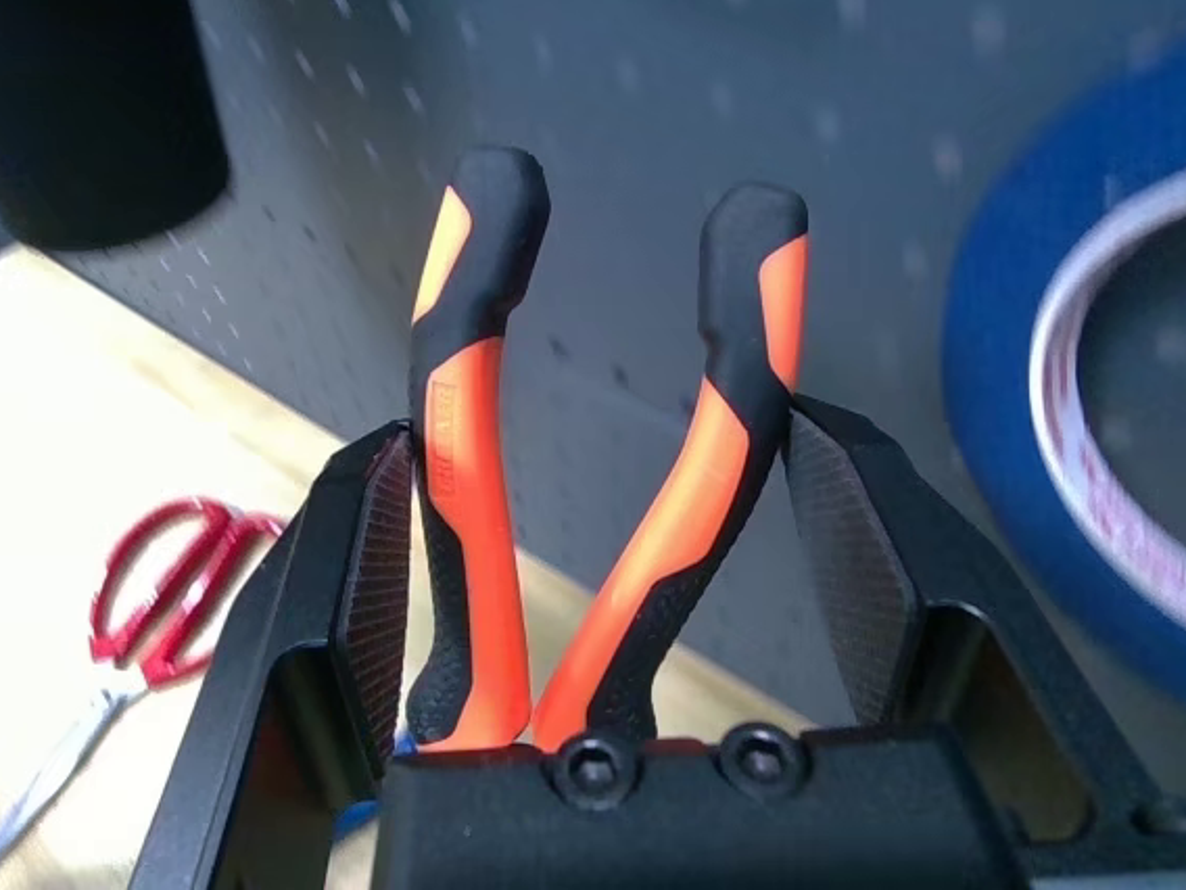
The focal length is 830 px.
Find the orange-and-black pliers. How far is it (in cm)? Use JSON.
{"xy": [470, 690], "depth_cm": 13.0}
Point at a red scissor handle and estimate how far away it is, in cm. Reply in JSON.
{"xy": [211, 560], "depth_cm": 35.7}
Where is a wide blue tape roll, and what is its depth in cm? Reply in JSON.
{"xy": [1149, 126], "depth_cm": 14.5}
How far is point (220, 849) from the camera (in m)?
0.068
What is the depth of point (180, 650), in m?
0.336
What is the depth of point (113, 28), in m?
0.205
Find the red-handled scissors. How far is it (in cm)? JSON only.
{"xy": [155, 638], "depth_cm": 34.0}
